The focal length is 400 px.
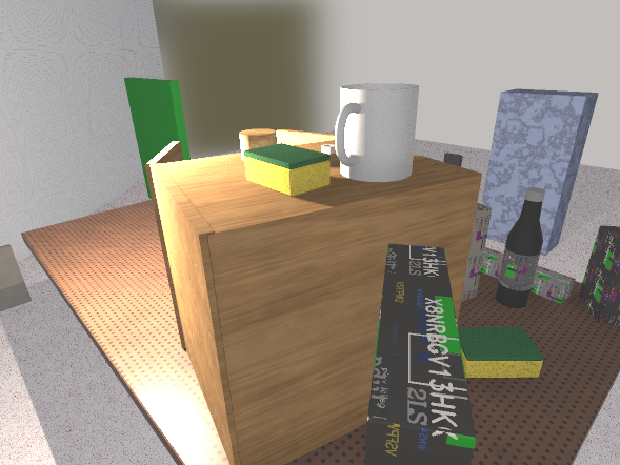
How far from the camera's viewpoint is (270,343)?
0.41 metres

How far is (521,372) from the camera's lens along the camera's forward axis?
60.9 centimetres

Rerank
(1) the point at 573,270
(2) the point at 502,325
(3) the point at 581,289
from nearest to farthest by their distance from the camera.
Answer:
(2) the point at 502,325 → (3) the point at 581,289 → (1) the point at 573,270

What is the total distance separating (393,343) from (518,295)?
0.61 m

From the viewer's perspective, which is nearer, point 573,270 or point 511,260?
point 511,260

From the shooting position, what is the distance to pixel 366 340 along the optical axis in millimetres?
483

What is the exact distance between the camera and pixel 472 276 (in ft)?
2.58

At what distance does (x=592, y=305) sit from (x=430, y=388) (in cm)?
70.5

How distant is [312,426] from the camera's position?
1.615ft

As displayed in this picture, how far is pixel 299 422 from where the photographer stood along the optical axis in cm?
47.8

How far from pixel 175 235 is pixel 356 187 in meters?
0.22

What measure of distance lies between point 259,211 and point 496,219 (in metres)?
2.67

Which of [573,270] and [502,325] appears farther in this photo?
[573,270]

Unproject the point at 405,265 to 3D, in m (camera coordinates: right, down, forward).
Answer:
(0.084, 0.029, 0.352)

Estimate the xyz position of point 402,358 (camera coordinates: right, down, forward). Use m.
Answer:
(0.057, 0.077, 0.246)

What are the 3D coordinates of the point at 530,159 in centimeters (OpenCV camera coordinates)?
(133.2, -44.3, 244.4)

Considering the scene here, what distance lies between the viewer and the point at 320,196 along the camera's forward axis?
16.49 inches

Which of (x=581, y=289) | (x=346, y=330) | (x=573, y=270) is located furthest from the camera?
(x=573, y=270)

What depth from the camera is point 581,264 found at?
7.994 ft

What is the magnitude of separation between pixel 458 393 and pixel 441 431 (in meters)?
0.03

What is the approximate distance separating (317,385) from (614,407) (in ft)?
5.14

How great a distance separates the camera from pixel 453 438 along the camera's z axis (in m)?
0.20

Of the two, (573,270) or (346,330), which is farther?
(573,270)
